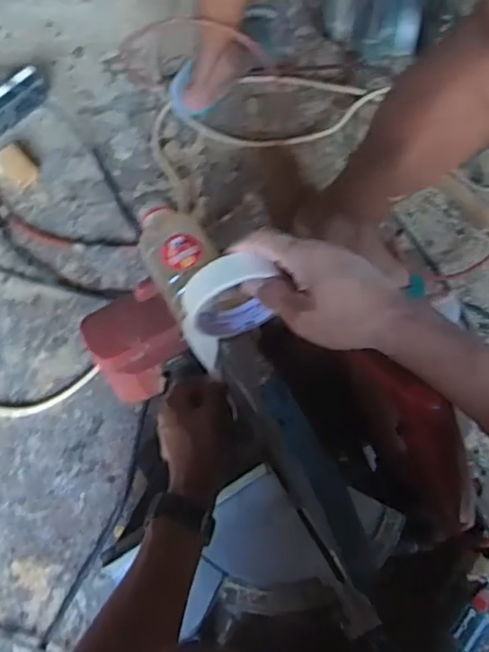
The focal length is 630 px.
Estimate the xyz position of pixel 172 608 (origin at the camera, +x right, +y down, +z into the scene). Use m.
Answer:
(-0.058, 0.227, 0.510)

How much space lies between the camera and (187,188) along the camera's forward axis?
1025mm

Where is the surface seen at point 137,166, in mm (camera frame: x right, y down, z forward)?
(-176, -265, 1060)

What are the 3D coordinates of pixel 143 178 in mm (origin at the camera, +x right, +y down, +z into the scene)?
(-165, -243, 1048)

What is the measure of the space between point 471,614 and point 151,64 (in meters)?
0.990

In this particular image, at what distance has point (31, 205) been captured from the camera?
103.0cm

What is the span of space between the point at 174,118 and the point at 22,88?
25.3cm

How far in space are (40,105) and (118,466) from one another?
0.634 metres

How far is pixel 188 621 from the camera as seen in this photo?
0.682 metres

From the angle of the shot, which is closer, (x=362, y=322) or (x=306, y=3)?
(x=362, y=322)

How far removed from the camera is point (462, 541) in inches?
28.71

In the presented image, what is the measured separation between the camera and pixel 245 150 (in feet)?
3.366

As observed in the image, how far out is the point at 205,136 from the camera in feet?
3.455

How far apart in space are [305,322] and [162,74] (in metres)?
0.815

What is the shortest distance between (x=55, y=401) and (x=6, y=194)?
366mm

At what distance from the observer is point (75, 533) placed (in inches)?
32.17

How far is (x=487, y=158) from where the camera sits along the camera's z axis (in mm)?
1045

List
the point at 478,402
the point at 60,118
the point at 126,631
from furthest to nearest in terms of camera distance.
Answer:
the point at 60,118 > the point at 126,631 > the point at 478,402

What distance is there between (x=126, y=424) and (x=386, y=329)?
0.532m

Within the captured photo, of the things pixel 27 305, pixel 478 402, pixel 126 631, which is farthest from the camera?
pixel 27 305

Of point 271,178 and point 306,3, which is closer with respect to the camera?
point 271,178

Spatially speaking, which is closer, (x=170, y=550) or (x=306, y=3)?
(x=170, y=550)

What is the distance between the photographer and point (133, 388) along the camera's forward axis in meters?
0.643
